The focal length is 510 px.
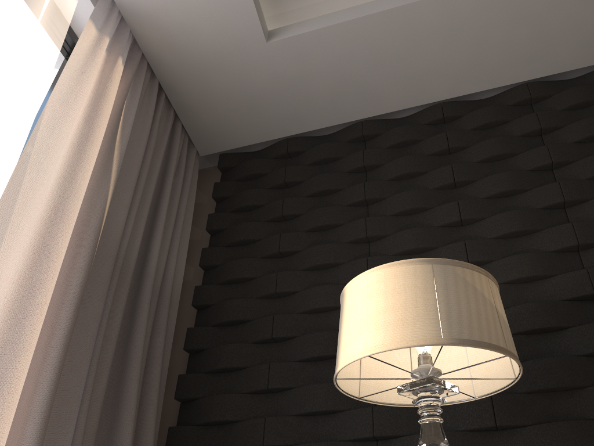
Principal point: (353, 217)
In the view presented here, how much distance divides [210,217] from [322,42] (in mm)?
988

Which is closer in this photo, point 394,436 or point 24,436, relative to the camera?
point 24,436

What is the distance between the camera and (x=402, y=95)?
2447 millimetres

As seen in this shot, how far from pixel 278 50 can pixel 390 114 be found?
700 mm

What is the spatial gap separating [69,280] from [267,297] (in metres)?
0.81

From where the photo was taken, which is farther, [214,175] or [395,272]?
[214,175]

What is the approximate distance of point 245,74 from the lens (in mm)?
2331

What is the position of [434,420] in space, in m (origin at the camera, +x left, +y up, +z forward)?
(-0.19, -0.47, 1.19)

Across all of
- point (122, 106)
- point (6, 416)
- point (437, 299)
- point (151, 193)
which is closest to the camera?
point (437, 299)

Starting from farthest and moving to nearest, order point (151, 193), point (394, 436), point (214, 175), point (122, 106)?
point (214, 175) → point (151, 193) → point (122, 106) → point (394, 436)

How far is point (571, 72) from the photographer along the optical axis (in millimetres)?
2457

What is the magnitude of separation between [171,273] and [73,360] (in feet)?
2.36

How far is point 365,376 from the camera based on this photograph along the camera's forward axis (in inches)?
57.0

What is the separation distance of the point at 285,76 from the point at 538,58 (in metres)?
1.14

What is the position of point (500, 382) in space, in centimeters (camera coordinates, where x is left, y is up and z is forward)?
(-39, -44, 136)

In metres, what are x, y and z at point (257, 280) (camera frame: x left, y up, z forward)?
(0.42, -0.27, 2.22)

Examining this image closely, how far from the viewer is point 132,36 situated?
2.21 metres

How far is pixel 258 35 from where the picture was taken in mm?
2169

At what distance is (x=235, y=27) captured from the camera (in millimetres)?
2136

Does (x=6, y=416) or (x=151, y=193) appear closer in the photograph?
(x=6, y=416)

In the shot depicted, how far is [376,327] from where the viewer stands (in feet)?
3.81

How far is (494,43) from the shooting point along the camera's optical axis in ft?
7.28

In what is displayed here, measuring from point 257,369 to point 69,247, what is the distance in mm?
799
